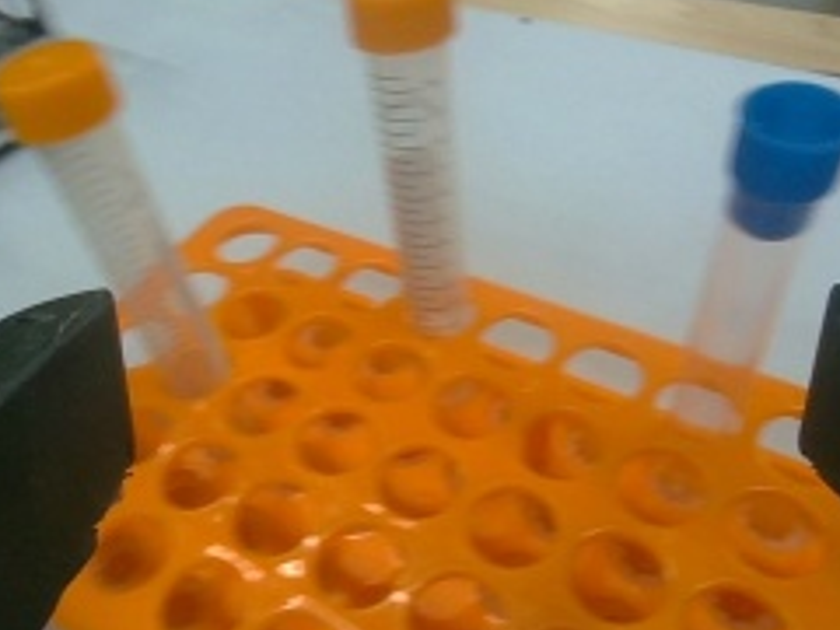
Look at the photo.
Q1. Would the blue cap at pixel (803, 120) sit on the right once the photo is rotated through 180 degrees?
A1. no

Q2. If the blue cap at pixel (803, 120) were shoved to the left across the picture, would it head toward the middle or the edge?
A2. the middle

